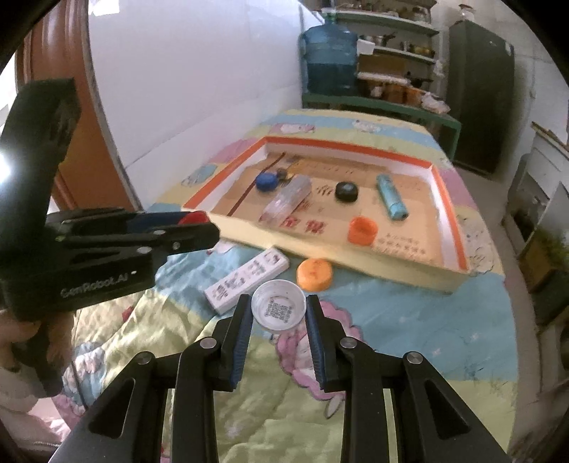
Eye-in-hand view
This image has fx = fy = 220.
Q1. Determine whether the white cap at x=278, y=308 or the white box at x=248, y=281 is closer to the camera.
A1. the white cap

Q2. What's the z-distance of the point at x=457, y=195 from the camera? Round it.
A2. about 27 centimetres

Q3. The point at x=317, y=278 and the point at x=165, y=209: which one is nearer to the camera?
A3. the point at x=317, y=278

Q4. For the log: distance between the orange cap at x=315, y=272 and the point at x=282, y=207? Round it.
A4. about 8 centimetres

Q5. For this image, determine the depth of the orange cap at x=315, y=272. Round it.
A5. about 18 centimetres

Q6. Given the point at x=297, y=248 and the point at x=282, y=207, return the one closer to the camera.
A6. the point at x=297, y=248

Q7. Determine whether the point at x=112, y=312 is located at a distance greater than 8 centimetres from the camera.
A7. yes

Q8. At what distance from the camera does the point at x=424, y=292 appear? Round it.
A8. about 16 centimetres

